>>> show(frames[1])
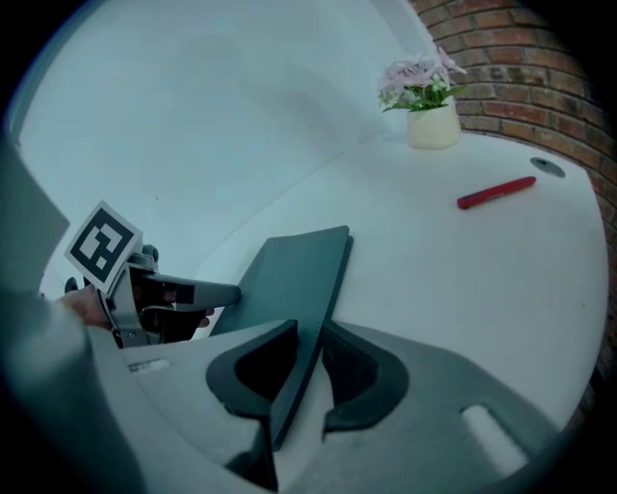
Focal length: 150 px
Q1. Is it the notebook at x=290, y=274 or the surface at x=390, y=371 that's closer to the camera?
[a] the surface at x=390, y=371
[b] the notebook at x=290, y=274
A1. [a]

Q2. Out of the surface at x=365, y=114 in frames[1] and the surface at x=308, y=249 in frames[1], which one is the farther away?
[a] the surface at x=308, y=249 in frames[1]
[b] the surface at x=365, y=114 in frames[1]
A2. [b]

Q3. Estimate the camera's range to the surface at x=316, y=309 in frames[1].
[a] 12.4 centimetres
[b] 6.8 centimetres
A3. [a]

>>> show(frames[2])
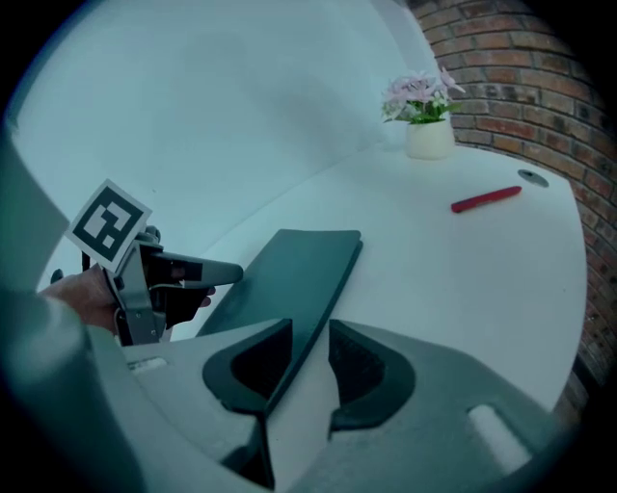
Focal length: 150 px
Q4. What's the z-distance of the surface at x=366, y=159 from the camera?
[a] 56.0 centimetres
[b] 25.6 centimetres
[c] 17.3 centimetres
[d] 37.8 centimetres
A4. [d]

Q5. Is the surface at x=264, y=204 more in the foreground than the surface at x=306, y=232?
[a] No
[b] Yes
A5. [a]

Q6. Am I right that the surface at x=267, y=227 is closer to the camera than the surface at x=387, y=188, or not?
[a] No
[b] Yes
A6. [a]

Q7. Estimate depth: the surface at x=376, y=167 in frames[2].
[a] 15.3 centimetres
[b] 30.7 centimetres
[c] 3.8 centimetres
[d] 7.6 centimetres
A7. [b]

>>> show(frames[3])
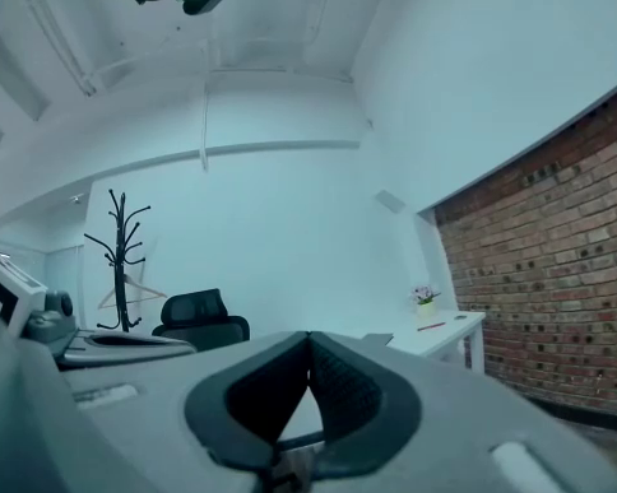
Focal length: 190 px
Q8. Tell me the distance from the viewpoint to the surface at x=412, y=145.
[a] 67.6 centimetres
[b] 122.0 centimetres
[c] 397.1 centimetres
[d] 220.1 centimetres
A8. [b]

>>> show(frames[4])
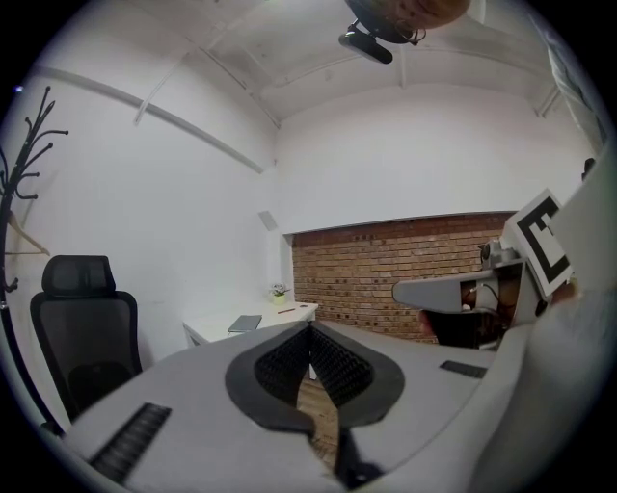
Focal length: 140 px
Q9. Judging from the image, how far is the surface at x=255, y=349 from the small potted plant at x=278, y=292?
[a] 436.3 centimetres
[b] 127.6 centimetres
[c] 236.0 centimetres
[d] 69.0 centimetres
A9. [b]

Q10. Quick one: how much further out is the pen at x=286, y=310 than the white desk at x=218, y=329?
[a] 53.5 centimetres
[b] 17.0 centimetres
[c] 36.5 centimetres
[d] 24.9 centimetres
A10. [c]

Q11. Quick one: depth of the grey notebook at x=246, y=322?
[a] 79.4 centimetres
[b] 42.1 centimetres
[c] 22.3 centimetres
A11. [a]

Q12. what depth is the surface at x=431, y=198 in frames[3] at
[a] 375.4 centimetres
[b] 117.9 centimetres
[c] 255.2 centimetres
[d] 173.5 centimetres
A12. [b]

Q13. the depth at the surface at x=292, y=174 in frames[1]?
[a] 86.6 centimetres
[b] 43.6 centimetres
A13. [b]

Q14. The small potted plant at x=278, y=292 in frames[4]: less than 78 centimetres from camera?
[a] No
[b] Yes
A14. [a]

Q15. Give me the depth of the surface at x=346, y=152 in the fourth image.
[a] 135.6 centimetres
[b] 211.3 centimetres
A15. [a]

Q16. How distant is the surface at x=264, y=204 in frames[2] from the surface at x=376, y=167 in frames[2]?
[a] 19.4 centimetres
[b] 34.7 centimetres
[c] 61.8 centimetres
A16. [b]

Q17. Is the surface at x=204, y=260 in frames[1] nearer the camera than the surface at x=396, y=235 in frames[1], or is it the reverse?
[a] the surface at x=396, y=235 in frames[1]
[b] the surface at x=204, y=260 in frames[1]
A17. [a]

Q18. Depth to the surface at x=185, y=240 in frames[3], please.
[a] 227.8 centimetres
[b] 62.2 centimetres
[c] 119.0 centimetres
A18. [c]

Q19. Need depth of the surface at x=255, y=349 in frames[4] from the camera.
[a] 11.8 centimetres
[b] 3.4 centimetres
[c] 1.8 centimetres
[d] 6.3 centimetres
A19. [d]

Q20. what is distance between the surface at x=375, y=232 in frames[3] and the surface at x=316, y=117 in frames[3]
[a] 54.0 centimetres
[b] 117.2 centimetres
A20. [b]

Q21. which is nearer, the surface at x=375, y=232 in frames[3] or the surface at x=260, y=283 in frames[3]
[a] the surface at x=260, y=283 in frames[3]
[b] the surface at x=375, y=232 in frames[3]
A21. [a]

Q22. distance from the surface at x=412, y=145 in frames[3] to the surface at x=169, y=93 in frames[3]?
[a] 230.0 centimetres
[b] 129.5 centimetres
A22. [a]

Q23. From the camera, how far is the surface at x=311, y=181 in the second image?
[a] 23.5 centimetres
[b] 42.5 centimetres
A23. [b]

